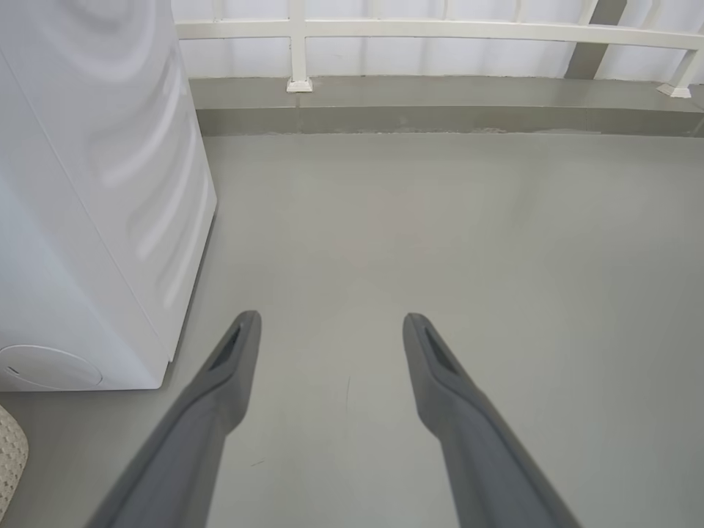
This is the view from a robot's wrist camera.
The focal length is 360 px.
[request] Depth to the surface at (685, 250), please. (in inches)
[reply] 25 in.
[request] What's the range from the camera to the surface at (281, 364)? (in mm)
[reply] 449 mm.
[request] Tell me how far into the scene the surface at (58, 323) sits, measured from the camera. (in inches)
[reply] 12 in.
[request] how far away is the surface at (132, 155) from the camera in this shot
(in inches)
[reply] 13 in.
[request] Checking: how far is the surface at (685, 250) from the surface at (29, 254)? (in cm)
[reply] 89 cm.
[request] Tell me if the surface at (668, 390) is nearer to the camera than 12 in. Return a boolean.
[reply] False
